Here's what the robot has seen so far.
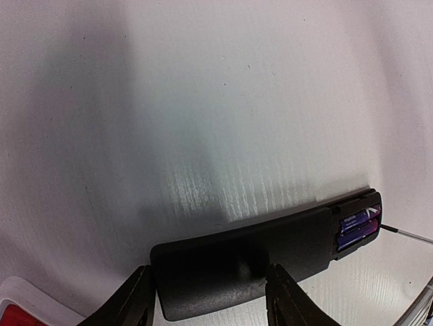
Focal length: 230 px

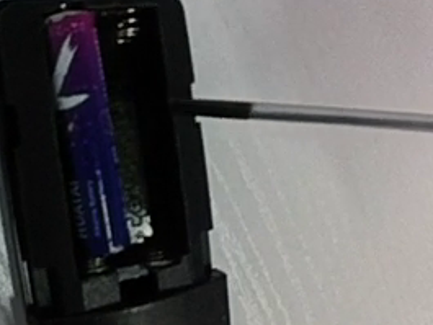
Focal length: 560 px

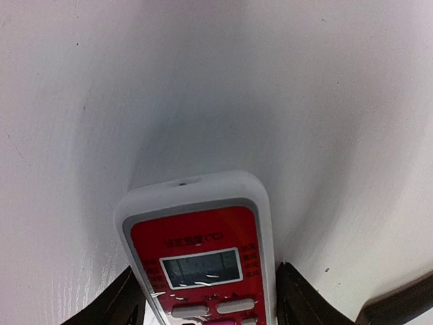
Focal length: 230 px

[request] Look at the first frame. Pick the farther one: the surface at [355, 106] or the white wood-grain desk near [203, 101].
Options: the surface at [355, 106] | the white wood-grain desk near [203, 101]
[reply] the surface at [355, 106]
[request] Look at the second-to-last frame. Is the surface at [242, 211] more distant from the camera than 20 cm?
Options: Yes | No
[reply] No
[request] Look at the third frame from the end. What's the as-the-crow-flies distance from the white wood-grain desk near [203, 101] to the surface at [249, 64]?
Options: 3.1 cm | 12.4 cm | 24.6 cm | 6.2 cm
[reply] 3.1 cm
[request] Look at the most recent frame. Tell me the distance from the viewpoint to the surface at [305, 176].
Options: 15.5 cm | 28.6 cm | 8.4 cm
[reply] 8.4 cm
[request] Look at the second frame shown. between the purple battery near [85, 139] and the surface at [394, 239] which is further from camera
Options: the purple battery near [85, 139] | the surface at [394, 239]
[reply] the surface at [394, 239]
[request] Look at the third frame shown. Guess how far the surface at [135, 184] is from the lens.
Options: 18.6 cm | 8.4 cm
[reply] 8.4 cm
